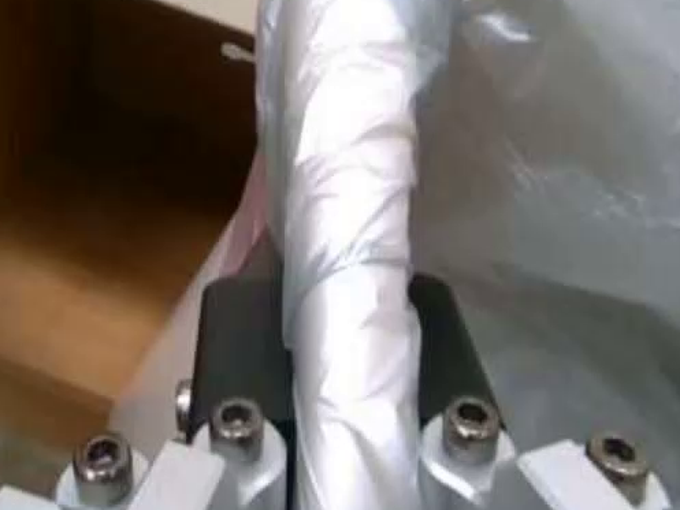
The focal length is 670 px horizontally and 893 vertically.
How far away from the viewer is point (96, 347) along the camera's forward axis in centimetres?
48.5

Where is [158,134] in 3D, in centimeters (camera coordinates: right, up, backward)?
(-18.7, 9.3, -67.1)

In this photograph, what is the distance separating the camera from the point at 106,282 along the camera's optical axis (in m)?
0.527

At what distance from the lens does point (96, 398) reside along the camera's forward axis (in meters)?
0.464

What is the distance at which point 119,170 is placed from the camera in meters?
0.618

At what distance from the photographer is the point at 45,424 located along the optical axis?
1.589ft

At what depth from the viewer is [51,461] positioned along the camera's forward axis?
19.31 inches

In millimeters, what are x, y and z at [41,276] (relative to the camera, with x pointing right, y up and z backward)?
(-237, -13, -510)

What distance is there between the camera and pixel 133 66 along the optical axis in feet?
2.183

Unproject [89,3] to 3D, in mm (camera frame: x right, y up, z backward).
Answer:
(-245, 186, -633)

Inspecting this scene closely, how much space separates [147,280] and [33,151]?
0.502 feet

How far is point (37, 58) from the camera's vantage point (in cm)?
54.7

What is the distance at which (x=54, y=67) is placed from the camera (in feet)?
1.901
